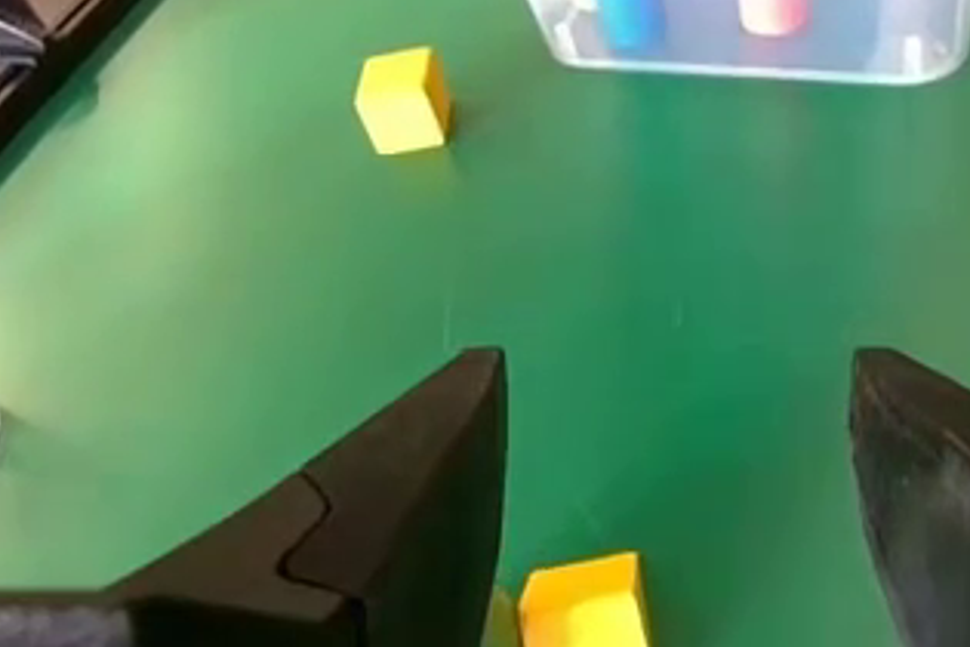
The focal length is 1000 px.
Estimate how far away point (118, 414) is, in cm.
35.3
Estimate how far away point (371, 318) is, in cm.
36.0
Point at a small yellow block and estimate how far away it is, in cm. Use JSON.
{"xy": [589, 633], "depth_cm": 24.7}
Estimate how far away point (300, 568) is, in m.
0.060
